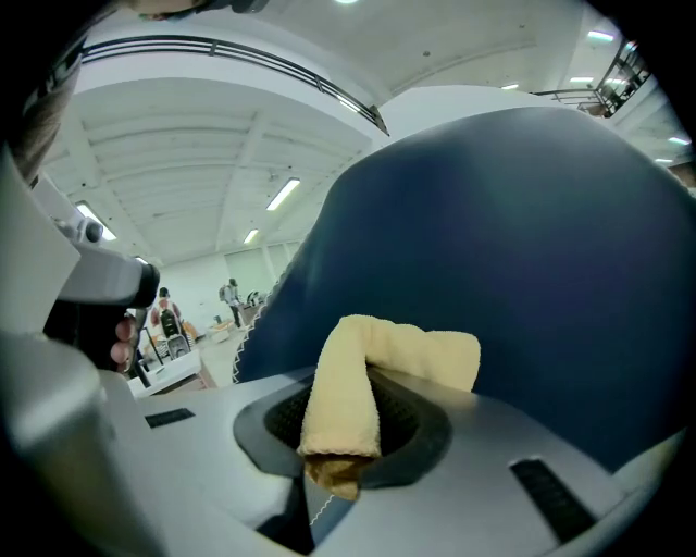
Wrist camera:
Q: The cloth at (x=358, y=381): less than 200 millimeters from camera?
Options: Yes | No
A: Yes
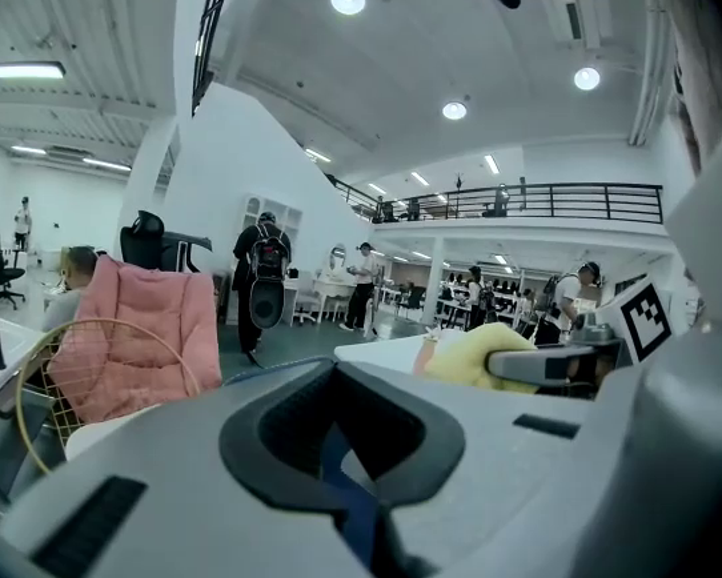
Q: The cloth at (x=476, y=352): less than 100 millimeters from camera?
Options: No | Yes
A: No
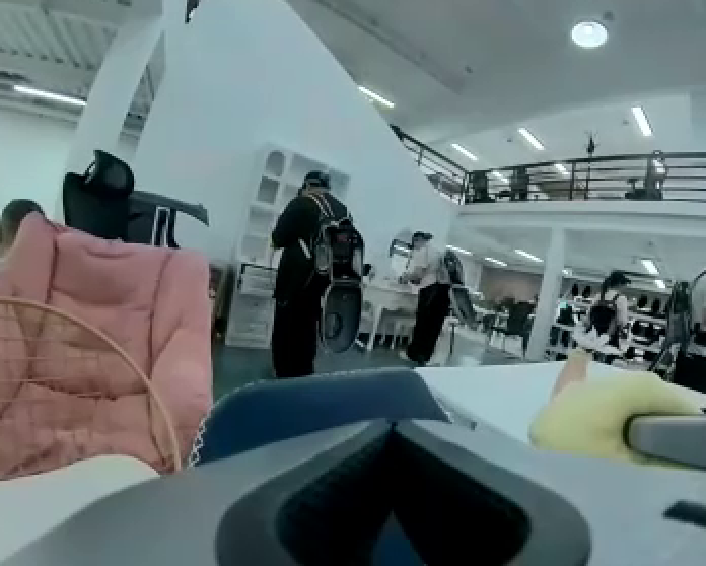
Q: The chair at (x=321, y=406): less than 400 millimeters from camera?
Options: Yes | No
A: Yes
